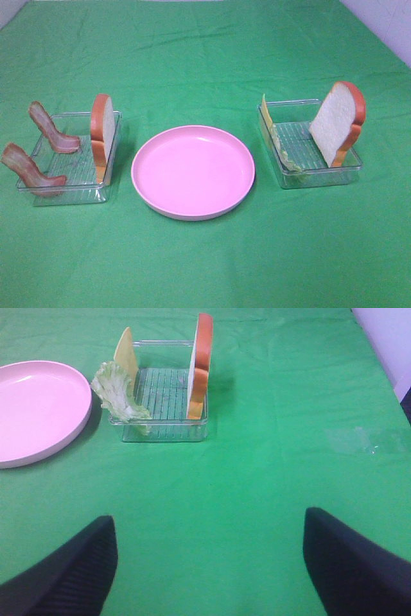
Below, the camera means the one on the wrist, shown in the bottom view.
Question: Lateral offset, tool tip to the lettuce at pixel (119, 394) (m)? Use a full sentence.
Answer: The sideways correction needed to align the end effector with the lettuce at pixel (119, 394) is 0.111 m to the left.

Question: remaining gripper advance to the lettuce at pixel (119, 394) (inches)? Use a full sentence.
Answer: To be level with the lettuce at pixel (119, 394), the gripper must still advance 13.3 in.

